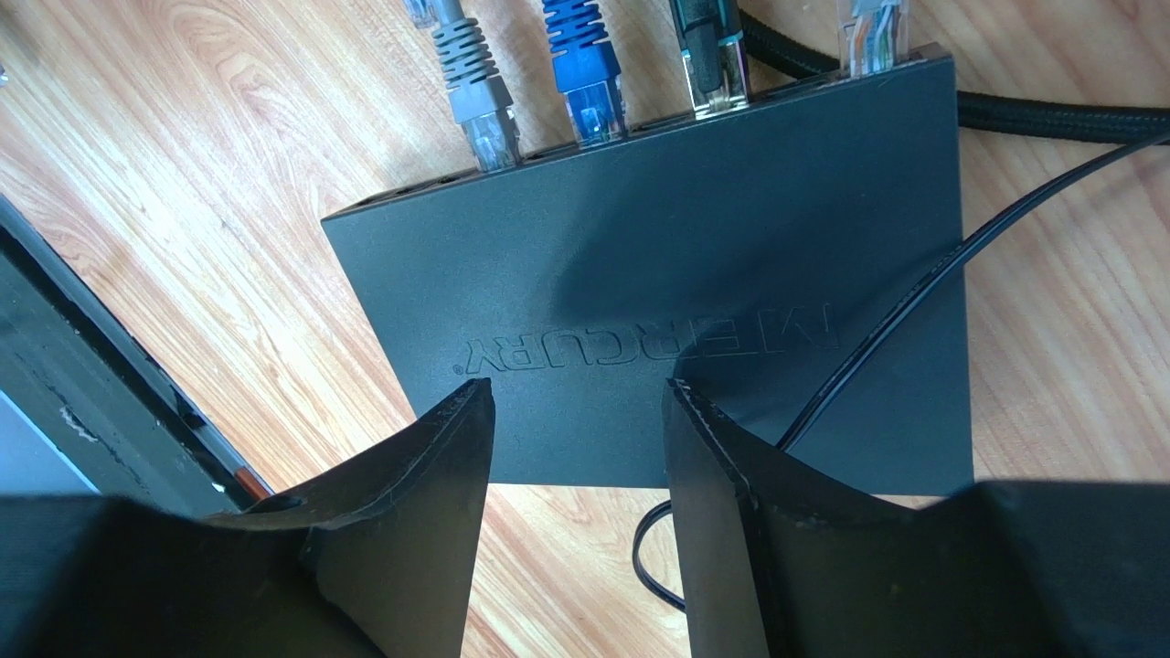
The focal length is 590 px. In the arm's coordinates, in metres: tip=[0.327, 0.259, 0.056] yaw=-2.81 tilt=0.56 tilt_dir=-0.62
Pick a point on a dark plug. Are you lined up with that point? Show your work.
Dark plug: pixel (707, 55)
Spot straight below the gripper: (591, 372)
Gap right in the image ≈ 0.026 m
Gap up in the image ≈ 0.078 m
Image right, in the arm's axes = (cos(yaw), sin(yaw)) = (cos(-2.81), sin(-2.81)) = (-0.946, -0.326)
Image up, in the arm's axes = (-sin(yaw), cos(yaw)) = (0.326, -0.946)
Move = gap right * image right + gap up * image up = 0.026 * (-0.946, -0.326) + 0.078 * (0.326, -0.946) = (0.001, -0.082) m
New position = tip + move = (0.327, 0.259) + (0.001, -0.082) = (0.328, 0.177) m
Length of the move = sqrt(0.001^2 + (-0.082)^2) = 0.082 m
Lined up (within 0.02 m)? 0.082 >= 0.02, so no
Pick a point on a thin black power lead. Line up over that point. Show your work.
Thin black power lead: pixel (879, 329)
Spot straight below the gripper: (591, 372)
Gap right in the image ≈ 0.066 m
Gap up in the image ≈ 0.026 m
Image right, in the arm's axes = (cos(yaw), sin(yaw)) = (cos(-2.81), sin(-2.81)) = (-0.946, -0.326)
Image up, in the arm's axes = (-sin(yaw), cos(yaw)) = (0.326, -0.946)
Move = gap right * image right + gap up * image up = 0.066 * (-0.946, -0.326) + 0.026 * (0.326, -0.946) = (-0.054, -0.046) m
New position = tip + move = (0.327, 0.259) + (-0.054, -0.046) = (0.273, 0.213) m
Length of the move = sqrt((-0.054)^2 + (-0.046)^2) = 0.071 m
Lined up before moving (within 0.02 m)? 0.071 >= 0.02, so no
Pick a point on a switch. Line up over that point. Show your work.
Switch: pixel (659, 315)
Spot straight below the gripper: (591, 372)
Gap right in the image ≈ 0.019 m
Gap up in the image ≈ 0.020 m
Image right, in the arm's axes = (cos(yaw), sin(yaw)) = (cos(-2.81), sin(-2.81)) = (-0.946, -0.326)
Image up, in the arm's axes = (-sin(yaw), cos(yaw)) = (0.326, -0.946)
Move = gap right * image right + gap up * image up = 0.019 * (-0.946, -0.326) + 0.020 * (0.326, -0.946) = (-0.011, -0.025) m
New position = tip + move = (0.327, 0.259) + (-0.011, -0.025) = (0.316, 0.234) m
Length of the move = sqrt((-0.011)^2 + (-0.025)^2) = 0.027 m
Lined up before moving (within 0.02 m)? 0.027 >= 0.02, so no
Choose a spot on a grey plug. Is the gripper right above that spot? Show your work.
Grey plug: pixel (474, 103)
Spot straight below the gripper: (591, 372)
Gap right in the image ≈ -0.030 m
Gap up in the image ≈ 0.069 m
Image right, in the arm's axes = (cos(yaw), sin(yaw)) = (cos(-2.81), sin(-2.81)) = (-0.946, -0.326)
Image up, in the arm's axes = (-sin(yaw), cos(yaw)) = (0.326, -0.946)
Move = gap right * image right + gap up * image up = -0.030 * (-0.946, -0.326) + 0.069 * (0.326, -0.946) = (0.051, -0.055) m
New position = tip + move = (0.327, 0.259) + (0.051, -0.055) = (0.378, 0.204) m
Length of the move = sqrt(0.051^2 + (-0.055)^2) = 0.075 m
Lined up (within 0.02 m)? 0.075 >= 0.02, so no
